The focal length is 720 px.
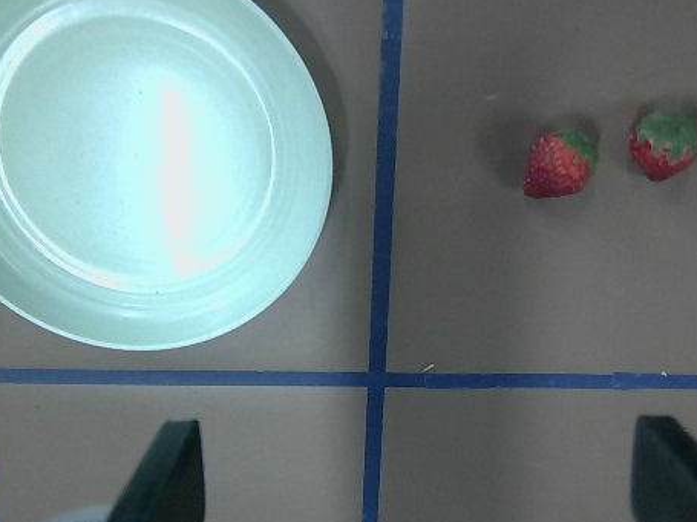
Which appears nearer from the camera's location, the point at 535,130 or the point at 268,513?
the point at 535,130

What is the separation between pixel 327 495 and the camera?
1.463 feet

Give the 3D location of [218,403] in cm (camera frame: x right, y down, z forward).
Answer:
(-7.6, 8.3, 42.1)

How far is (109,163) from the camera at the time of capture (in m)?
0.361

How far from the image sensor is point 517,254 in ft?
1.266

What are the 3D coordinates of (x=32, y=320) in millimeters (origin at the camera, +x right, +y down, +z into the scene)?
(-161, 30, 369)

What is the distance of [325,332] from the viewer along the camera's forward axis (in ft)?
1.324

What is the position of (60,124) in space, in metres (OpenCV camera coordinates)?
(-0.141, -0.067, 0.353)

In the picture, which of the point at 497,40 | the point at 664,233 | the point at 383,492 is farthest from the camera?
the point at 383,492

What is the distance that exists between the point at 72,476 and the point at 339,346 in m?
0.187

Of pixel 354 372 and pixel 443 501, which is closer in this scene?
pixel 354 372

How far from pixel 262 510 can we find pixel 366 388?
11.0cm

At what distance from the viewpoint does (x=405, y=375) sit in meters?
0.414

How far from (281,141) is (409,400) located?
17.1cm

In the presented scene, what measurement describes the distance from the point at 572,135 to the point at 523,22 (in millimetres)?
59

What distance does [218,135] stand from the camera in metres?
0.356

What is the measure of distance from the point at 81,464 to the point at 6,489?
0.052 m

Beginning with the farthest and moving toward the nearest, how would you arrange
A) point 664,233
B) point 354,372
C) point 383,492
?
point 383,492, point 354,372, point 664,233

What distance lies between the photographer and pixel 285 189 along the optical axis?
0.359m

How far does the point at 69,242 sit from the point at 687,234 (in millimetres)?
327

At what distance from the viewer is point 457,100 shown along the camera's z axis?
35.5 cm

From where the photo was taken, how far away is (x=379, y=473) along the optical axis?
440 mm

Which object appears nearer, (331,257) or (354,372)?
(331,257)
